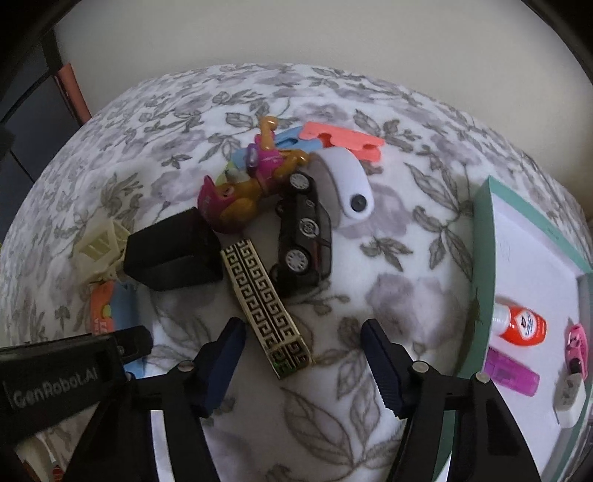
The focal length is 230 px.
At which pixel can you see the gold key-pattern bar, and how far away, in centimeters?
[265,300], 11.3 centimeters

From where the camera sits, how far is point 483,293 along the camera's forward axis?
103mm

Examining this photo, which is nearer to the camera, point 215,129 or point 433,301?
point 433,301

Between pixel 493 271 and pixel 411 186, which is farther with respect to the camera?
pixel 411 186

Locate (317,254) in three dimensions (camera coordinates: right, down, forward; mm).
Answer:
(8, -3, 111)

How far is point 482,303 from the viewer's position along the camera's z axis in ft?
0.332

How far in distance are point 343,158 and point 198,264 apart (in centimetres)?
9.4

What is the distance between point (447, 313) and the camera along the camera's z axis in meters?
0.121

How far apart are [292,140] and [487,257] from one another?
16.9 cm

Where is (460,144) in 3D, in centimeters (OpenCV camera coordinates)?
(19.1, -14.0, 19.6)

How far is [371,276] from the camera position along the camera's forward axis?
133 millimetres

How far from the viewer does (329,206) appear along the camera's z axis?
120 mm

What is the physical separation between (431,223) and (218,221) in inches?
5.77

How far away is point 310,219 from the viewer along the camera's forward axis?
0.377 feet

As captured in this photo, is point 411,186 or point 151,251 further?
point 411,186

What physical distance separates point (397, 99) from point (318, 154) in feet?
0.778

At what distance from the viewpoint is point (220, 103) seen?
0.239 metres

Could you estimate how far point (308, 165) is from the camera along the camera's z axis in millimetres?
128
